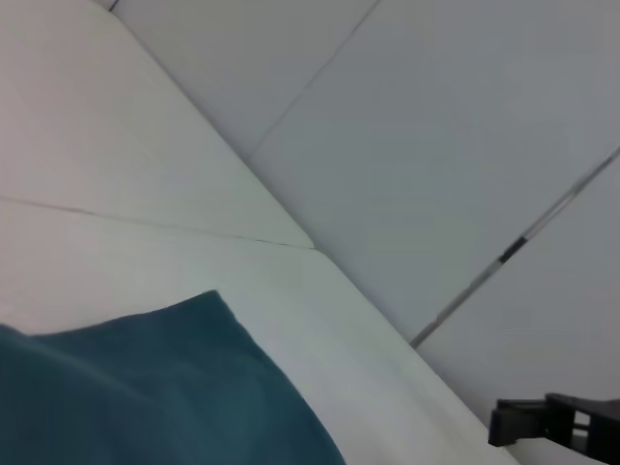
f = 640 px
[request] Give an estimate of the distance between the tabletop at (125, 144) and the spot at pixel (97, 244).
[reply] Around 22.6 cm.
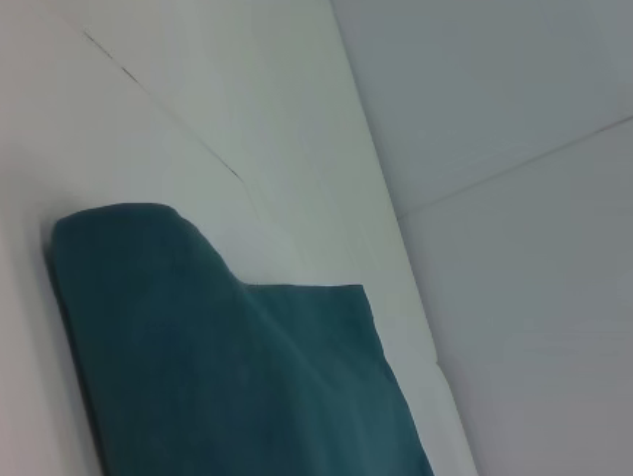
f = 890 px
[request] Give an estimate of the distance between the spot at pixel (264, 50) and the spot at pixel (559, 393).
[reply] Around 44.1 cm.
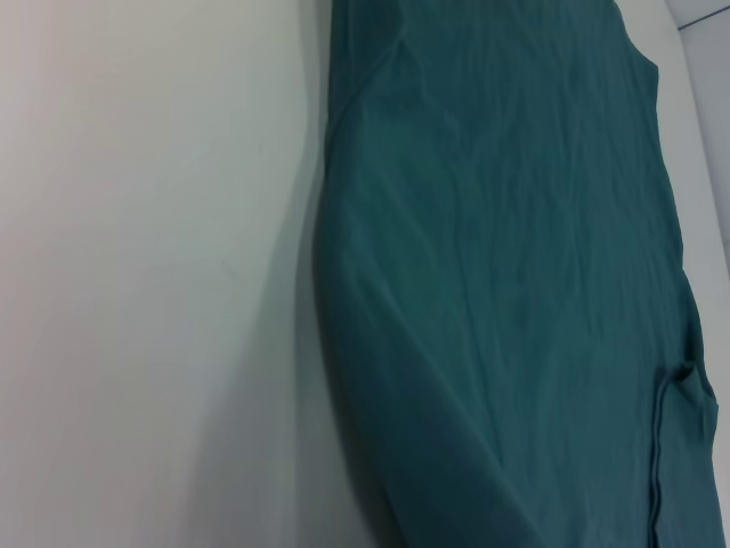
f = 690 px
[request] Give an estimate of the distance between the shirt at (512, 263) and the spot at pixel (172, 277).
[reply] Around 21.2 cm.
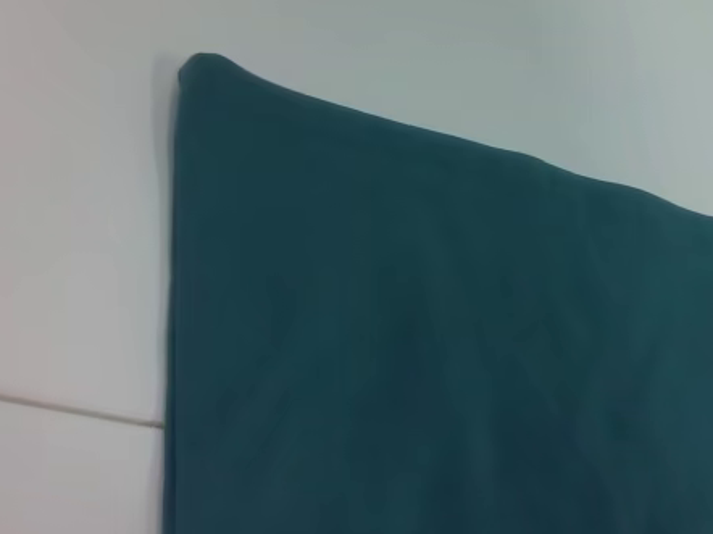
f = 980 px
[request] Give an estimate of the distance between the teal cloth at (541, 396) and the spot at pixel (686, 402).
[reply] Around 7.5 cm.
